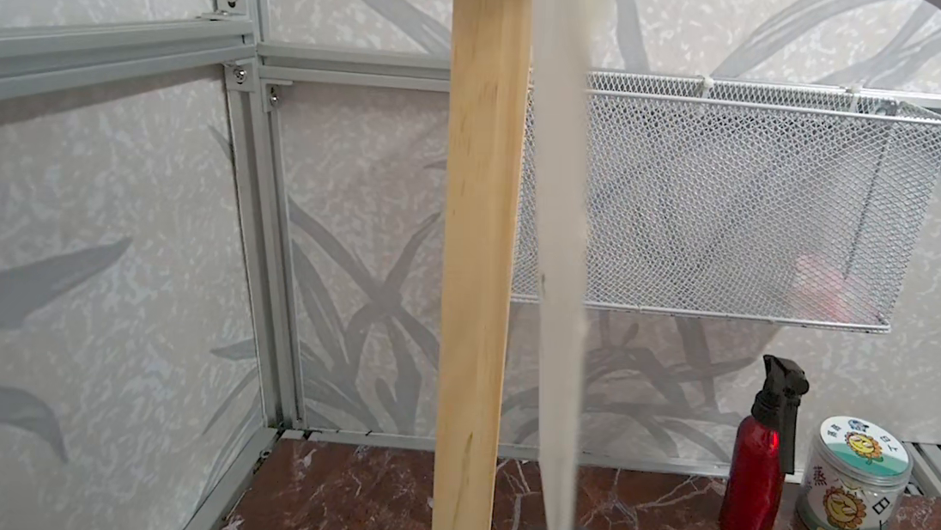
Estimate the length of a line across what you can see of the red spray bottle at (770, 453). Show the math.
True span ≈ 5.2 cm
Edges: (734, 446), (794, 458)
Apparent span = sqrt((794 - 734)^2 + (458 - 446)^2) = 61 px
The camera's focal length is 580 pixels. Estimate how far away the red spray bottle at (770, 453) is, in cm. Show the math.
Depth = focal length * true span / apparent span = 580 * 5.2 / 61 = 49.4 cm
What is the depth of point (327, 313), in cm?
65.1
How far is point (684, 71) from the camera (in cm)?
56.2
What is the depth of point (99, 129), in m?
0.405
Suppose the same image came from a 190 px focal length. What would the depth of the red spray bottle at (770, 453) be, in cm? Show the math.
Depth = focal length * true span / apparent span = 190 * 5.2 / 61 = 16.2 cm
